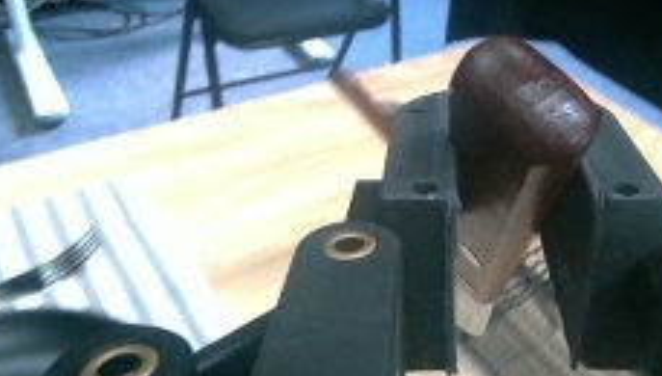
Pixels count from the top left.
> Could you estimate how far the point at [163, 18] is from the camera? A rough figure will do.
Roughly 86 inches from the viewpoint.
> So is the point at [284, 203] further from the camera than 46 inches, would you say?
no
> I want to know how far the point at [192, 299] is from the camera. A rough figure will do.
It's about 18 inches away.
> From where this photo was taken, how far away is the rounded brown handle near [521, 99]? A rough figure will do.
Around 3 inches.
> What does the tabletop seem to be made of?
The tabletop seems to be made of light-coloured wood.
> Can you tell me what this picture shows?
A black gripper holds a rounded dark brown object over a light wooden table with a fork on a striped cloth, and a folding chair stands on blue carpet behind.
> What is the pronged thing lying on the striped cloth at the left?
A fork.
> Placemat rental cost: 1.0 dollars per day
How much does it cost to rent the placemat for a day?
Renting the placemat costs 1.0 dollars per day.
